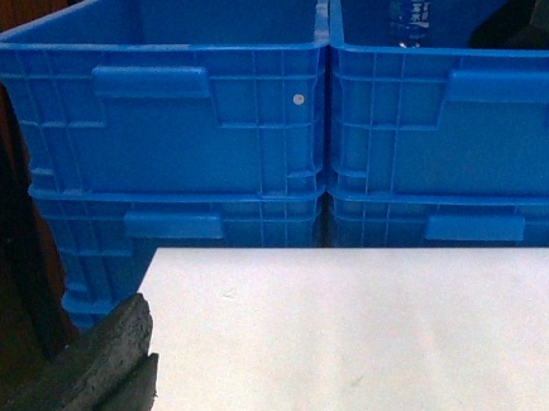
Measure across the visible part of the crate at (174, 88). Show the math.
True size ≈ 29.5 cm
Edge pixels: (6, 87), (322, 90)
Size in pixels = √((322 − 6)² + (90 − 87)²) = 316 px
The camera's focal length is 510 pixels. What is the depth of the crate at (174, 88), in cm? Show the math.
Distance from the camera = focal length × true size / size in pixels = 510 × 29.5 / 316 = 47.6 cm
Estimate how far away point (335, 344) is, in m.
0.431
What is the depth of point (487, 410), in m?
0.376
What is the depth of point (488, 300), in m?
0.480
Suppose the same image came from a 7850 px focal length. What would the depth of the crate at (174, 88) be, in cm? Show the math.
Distance from the camera = focal length × true size / size in pixels = 7850 × 29.5 / 316 = 732.8 cm
